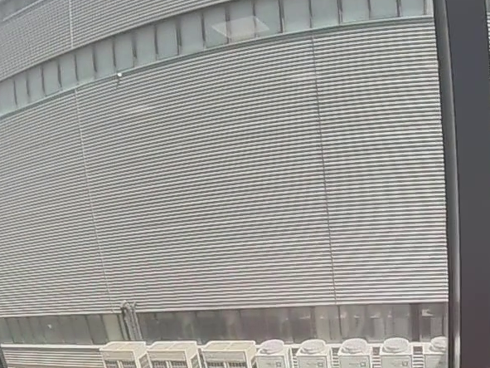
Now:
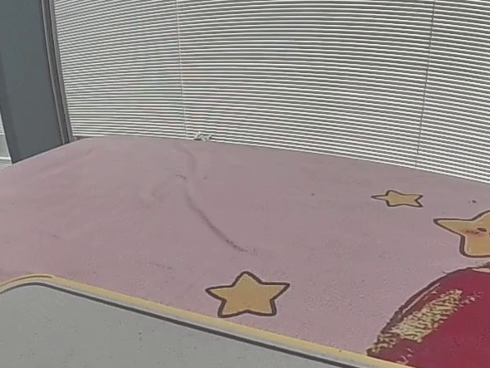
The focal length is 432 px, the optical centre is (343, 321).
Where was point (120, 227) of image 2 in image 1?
out of view
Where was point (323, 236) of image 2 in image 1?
out of view
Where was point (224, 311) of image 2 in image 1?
out of view
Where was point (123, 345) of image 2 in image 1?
out of view
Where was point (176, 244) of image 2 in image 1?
out of view
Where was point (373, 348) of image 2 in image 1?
out of view
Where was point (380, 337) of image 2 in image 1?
out of view
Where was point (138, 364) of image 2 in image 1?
out of view
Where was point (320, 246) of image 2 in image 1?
out of view
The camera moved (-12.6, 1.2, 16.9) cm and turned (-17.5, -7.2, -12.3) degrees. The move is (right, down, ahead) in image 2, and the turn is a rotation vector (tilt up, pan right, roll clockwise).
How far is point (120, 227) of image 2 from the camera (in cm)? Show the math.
Match in image 1: out of view, so can't triangulate
Depth by eye ≈ 25.0 cm
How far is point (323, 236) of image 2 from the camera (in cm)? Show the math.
Match in image 1: out of view, so can't triangulate
Depth by eye ≈ 24.7 cm
